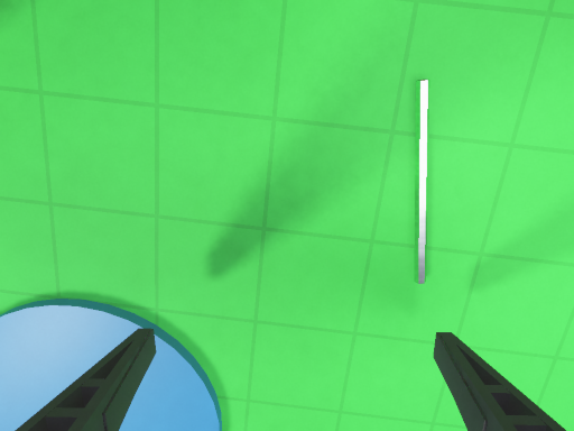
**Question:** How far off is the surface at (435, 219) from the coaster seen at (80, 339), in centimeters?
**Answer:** 11.2

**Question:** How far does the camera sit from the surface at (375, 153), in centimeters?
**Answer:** 10.9

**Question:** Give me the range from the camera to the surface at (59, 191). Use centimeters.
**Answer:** 11.8

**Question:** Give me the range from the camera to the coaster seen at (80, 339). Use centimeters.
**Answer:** 12.9

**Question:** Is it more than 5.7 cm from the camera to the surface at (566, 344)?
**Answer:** yes

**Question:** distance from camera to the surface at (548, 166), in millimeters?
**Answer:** 108

